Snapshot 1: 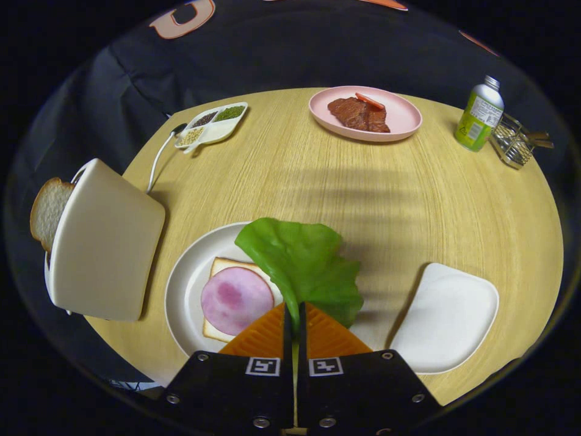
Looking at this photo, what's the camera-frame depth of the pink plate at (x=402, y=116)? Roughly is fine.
29 centimetres
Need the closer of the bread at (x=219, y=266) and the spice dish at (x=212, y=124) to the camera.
the bread
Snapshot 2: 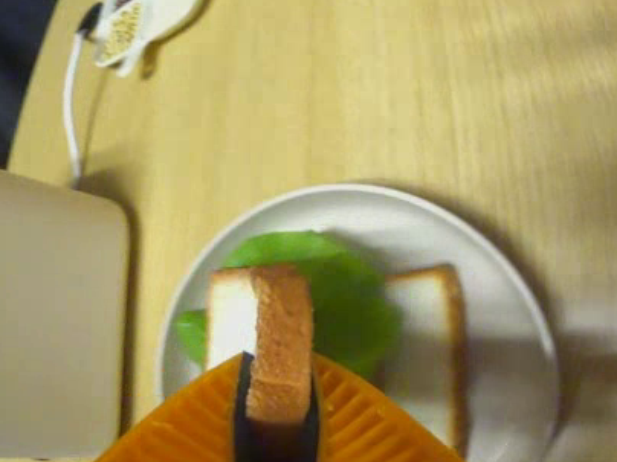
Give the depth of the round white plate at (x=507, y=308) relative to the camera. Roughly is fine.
18 centimetres
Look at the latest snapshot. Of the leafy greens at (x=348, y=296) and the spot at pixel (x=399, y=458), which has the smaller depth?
the spot at pixel (x=399, y=458)
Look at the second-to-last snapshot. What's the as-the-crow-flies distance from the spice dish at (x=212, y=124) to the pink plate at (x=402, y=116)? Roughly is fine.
39 centimetres
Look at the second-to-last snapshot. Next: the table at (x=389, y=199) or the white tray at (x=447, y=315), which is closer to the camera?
the white tray
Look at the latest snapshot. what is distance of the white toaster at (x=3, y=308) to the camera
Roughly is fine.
25 centimetres
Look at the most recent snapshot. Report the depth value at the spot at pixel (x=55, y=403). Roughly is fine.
27 centimetres
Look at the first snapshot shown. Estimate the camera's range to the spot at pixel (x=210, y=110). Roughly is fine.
42 centimetres
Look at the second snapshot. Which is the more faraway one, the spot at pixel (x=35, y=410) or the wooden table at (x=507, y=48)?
the spot at pixel (x=35, y=410)
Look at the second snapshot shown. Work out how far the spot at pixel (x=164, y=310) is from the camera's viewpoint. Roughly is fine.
32 centimetres
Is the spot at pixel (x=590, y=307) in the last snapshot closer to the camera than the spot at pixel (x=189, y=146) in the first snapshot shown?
yes
